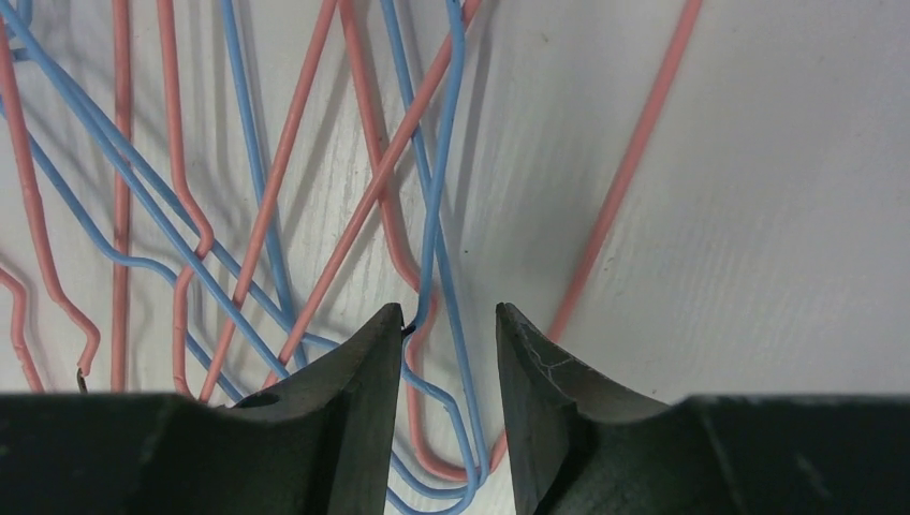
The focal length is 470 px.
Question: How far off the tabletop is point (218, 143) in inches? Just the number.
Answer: 0.0

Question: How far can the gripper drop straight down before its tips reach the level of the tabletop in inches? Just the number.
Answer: 0.6

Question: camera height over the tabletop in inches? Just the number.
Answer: 6.0

